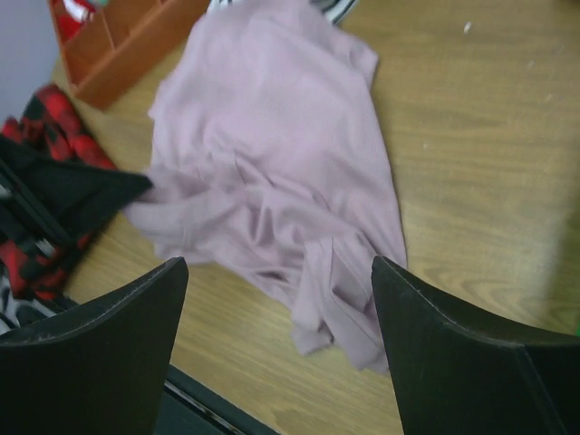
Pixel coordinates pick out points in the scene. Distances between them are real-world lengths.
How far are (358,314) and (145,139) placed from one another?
0.356 metres

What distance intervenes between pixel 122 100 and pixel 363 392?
479mm

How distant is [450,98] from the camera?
31.2cm

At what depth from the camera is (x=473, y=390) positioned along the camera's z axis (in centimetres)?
6.6

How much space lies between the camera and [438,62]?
0.321 metres

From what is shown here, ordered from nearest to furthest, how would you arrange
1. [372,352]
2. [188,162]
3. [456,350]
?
[456,350], [372,352], [188,162]

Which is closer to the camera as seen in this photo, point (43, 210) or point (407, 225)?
point (43, 210)

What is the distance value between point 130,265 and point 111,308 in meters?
0.386

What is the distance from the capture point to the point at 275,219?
0.315 m

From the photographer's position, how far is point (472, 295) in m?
0.281

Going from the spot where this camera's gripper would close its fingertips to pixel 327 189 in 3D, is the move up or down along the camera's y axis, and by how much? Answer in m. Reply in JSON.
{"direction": "up", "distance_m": 0.047}

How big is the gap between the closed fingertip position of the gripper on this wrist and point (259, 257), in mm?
189

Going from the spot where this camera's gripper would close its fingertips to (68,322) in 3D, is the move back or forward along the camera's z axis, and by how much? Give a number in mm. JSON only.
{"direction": "back", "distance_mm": 67}

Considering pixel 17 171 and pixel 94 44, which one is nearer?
pixel 17 171

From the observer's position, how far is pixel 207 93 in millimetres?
411

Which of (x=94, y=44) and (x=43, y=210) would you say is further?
(x=94, y=44)

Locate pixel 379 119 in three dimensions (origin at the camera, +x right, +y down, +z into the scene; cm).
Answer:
(8.2, -9.5, 33.6)

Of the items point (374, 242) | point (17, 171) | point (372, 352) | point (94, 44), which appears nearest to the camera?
point (17, 171)

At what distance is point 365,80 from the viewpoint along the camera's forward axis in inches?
12.38

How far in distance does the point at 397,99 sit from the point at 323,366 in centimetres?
25.6

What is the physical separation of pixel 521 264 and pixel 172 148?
0.368 metres

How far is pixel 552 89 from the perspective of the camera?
0.919 ft

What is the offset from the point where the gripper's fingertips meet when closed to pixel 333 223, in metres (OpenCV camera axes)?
(0.041, -0.016, 0.159)

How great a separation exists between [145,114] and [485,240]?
430mm

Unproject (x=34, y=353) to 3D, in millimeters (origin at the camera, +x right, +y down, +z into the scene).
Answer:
(-45, 24, 62)

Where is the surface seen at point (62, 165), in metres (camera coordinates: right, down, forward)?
(-0.170, -0.040, 0.259)

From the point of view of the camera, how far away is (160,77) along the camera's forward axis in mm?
474
